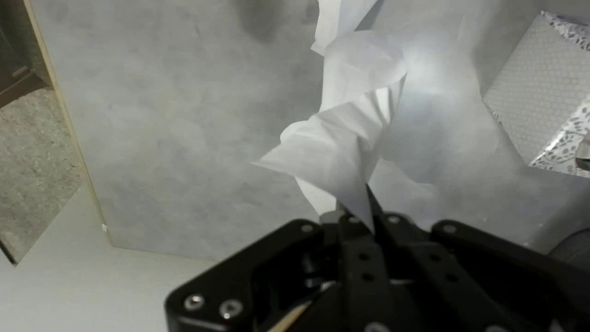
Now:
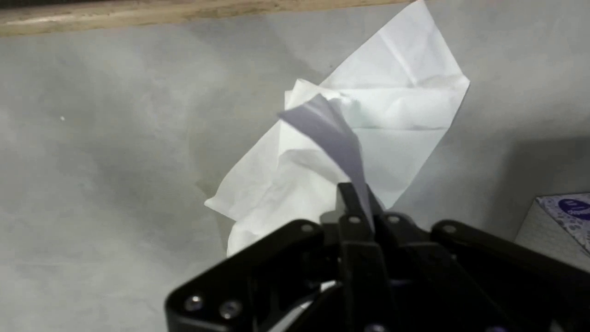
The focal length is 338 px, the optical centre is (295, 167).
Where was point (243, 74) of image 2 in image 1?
out of view
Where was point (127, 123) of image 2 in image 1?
out of view
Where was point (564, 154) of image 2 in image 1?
out of view
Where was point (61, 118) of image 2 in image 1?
out of view
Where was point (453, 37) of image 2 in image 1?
out of view
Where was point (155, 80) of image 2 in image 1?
out of view
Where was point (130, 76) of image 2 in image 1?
out of view
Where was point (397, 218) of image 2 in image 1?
on the gripper
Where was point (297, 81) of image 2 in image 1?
out of view
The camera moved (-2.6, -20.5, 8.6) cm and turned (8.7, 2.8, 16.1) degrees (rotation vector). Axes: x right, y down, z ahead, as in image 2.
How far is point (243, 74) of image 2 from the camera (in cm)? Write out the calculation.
Match in image 1: out of view, so can't triangulate
Estimated depth: about 22.8 cm
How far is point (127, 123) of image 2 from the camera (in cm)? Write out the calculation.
Match in image 1: out of view, so can't triangulate
Estimated depth: about 23.8 cm
